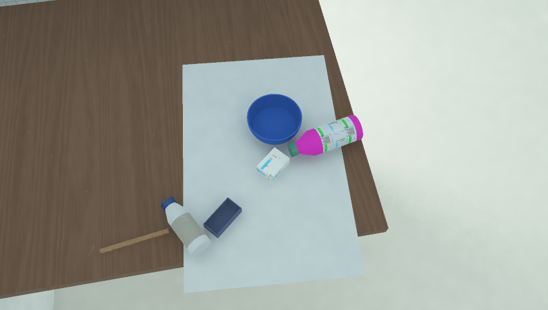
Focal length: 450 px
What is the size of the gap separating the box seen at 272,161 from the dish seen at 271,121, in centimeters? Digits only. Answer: 0.8
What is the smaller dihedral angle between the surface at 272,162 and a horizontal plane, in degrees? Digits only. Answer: 0
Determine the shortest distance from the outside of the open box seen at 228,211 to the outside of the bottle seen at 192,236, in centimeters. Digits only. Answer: 0.8
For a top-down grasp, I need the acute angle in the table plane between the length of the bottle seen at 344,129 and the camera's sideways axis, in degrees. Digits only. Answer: 22
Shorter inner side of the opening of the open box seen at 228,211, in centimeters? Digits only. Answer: 3.3
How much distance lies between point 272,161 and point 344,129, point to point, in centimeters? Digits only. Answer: 16.6
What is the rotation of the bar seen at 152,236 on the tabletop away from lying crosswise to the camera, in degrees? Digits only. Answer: 18
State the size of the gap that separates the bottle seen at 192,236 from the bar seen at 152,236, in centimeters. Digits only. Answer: 1.2
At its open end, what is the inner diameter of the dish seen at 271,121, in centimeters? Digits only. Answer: 11.5
